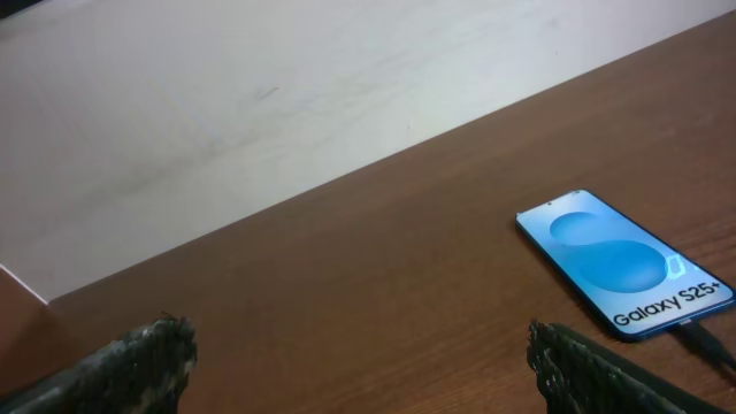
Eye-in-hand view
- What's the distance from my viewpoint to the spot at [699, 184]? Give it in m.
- Maybe 0.326 metres.
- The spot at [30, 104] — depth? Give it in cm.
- About 52.1 centimetres.
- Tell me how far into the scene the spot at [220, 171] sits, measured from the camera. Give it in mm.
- The depth is 601 millimetres.
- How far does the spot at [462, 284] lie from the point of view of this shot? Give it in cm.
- I'd estimate 33.4 centimetres.
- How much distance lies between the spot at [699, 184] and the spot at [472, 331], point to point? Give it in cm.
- Best guess: 24.5 centimetres.
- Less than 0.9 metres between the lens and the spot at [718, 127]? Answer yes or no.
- yes
